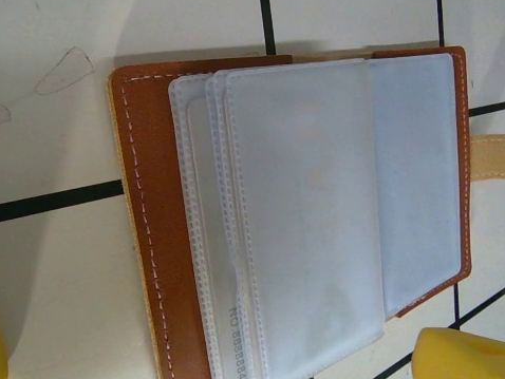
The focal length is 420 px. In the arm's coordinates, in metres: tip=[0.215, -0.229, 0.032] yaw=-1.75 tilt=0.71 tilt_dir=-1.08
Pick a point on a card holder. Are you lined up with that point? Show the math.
Card holder: pixel (147, 257)
Where the gripper would land, going straight down: (161, 320)
Gap right in the picture ≈ -0.004 m
Gap up in the picture ≈ 0.018 m
Picture right, in the arm's axes = (cos(yaw), sin(yaw)) = (cos(-1.75), sin(-1.75)) = (-0.178, -0.984)
Picture up, in the arm's axes = (-sin(yaw), cos(yaw)) = (0.984, -0.178)
Move = gap right * picture right + gap up * picture up = -0.004 * (-0.178, -0.984) + 0.018 * (0.984, -0.178) = (0.018, 0.001) m
Target = tip + move = (0.215, -0.229) + (0.018, 0.001) = (0.233, -0.228) m
Length of the move = sqrt(0.018^2 + 0.001^2) = 0.018 m
Lined up (within 0.02 m)? 0.018 < 0.02, so yes
